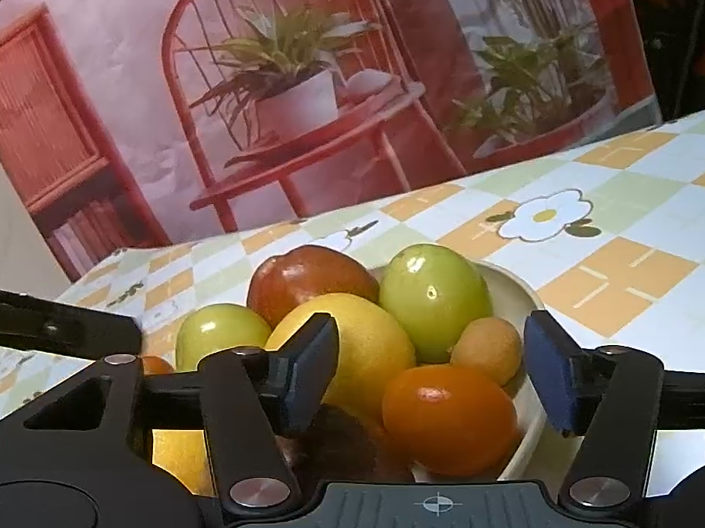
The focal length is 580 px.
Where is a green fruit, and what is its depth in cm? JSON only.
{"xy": [434, 291], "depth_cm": 21.9}
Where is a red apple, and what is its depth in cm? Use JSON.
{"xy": [287, 281], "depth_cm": 24.2}
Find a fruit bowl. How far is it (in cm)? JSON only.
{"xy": [515, 298], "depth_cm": 22.3}
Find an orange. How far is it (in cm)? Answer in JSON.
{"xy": [451, 417], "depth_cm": 14.4}
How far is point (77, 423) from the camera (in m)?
0.07
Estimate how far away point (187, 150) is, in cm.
92.3
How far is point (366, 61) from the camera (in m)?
1.00
